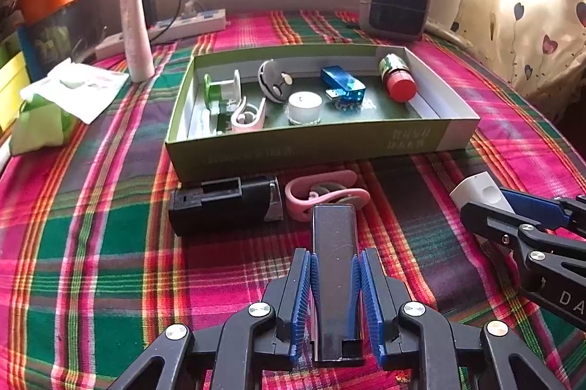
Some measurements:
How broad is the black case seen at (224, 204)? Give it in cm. approximately 2.7 cm
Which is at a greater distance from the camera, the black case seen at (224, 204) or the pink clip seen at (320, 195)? the pink clip
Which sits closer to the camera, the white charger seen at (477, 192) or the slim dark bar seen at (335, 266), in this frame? the slim dark bar
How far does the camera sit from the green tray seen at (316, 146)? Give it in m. approximately 0.180 m
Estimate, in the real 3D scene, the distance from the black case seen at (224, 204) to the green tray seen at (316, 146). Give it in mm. approximately 72 mm
